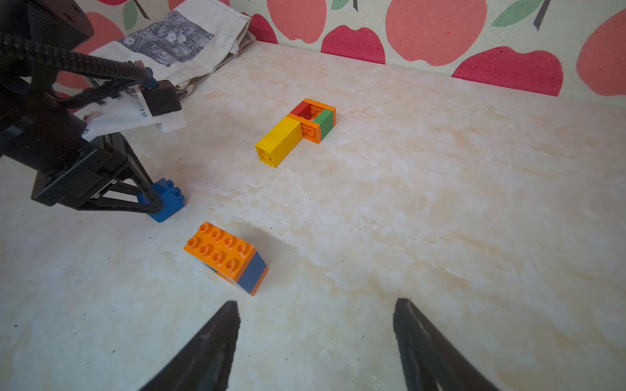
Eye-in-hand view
### To bring the orange-and-blue block near (233, 258) over to the green brick near (324, 118), does the robot need to move it down or up in the image?
1) down 2) up
2) up

### Is the blue brick near (170, 194) found to the left or right of the green brick near (324, 118) in this wrist-cam image?
1) right 2) left
2) left

### To head to the orange-and-blue block near (233, 258), should the blue brick near (170, 194) move down or up in the image?
1) up 2) down
2) down

### Which way, right or left, must a person slide the orange-and-blue block near (233, 258) in this image to put it in line with the gripper?
1) right 2) left
1) right

### If we drive the gripper forward 10 in, do the fingertips stop short of the point where they'd be even with the blue brick near (170, 194)?
1) Yes 2) No
2) No

